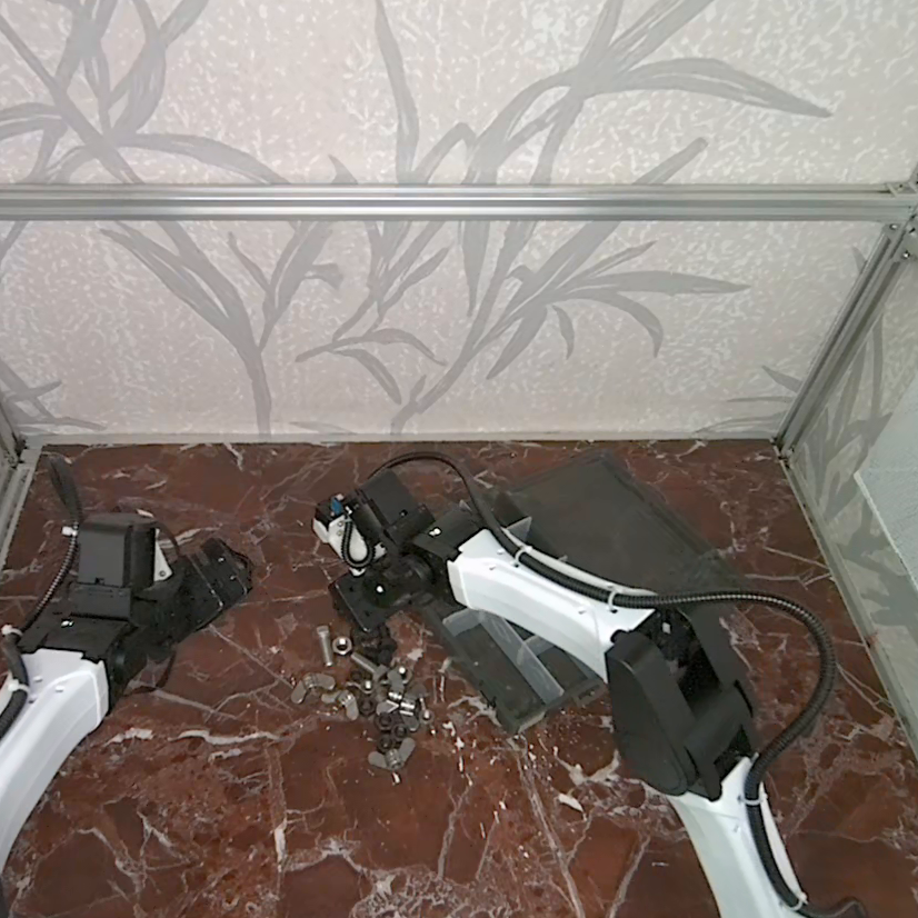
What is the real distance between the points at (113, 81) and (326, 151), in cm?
24.0
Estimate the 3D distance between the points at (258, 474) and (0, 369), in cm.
39.5
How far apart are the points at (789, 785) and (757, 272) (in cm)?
64.3
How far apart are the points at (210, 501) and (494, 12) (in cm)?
69.5
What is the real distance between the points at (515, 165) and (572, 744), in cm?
67.7
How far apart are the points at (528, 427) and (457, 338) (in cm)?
21.0
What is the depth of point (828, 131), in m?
0.929
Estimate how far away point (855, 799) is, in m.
0.898
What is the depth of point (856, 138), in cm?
93.4
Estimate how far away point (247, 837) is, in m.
0.867
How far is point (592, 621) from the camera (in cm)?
60.0
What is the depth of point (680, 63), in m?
0.870
